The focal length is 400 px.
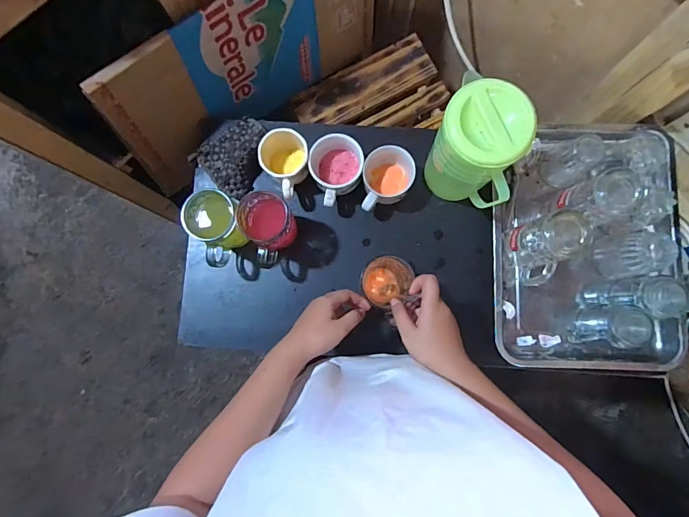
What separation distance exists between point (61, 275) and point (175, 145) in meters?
0.85

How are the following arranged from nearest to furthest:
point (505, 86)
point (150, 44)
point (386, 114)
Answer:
point (505, 86) → point (150, 44) → point (386, 114)

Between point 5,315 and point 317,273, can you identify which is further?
point 5,315

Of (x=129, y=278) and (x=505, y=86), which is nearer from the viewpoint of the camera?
(x=505, y=86)

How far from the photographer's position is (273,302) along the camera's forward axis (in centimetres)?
66.1

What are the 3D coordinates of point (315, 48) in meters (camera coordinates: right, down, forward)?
(-0.056, -0.398, 0.750)

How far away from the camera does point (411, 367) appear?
0.46 m

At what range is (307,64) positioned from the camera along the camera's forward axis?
77.3cm

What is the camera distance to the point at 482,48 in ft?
2.79

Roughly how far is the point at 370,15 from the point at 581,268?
0.62 metres

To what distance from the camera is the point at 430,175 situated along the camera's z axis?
675 mm

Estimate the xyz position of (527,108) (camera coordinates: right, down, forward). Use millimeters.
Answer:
(215, -176, 466)

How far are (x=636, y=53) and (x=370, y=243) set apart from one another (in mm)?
499

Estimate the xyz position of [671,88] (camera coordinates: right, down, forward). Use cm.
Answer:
(47.8, -24.8, 58.0)

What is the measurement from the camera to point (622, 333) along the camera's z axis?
1.896 feet

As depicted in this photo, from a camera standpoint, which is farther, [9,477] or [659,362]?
[9,477]

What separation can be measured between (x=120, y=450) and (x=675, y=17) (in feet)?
5.60

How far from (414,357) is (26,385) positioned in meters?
1.43

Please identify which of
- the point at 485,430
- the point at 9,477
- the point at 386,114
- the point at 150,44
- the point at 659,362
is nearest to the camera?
the point at 485,430

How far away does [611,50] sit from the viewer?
25.79 inches

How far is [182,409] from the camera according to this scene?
1.31 metres

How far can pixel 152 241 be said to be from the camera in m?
1.35

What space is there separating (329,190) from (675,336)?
1.870 ft
